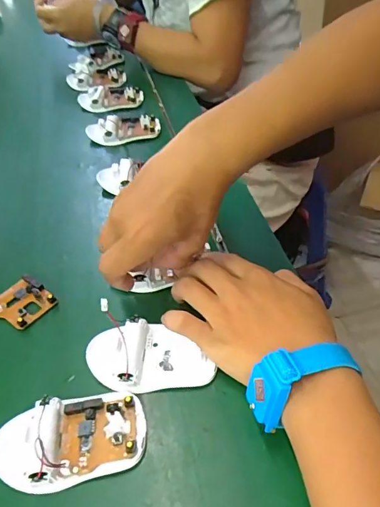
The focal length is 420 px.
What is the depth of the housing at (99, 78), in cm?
69.7
